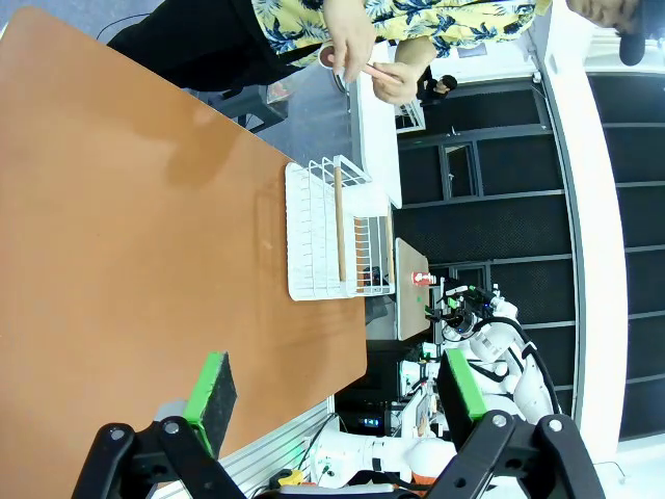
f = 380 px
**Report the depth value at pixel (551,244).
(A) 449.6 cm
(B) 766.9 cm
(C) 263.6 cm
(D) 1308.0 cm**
A

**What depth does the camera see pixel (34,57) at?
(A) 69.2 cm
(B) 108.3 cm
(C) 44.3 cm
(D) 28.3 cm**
D

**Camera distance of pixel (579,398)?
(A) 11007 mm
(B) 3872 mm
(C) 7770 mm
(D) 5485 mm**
B

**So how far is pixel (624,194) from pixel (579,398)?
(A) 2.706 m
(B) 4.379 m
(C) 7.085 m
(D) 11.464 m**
A

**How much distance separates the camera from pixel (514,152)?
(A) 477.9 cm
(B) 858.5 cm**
A

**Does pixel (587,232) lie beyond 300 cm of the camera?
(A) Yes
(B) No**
A

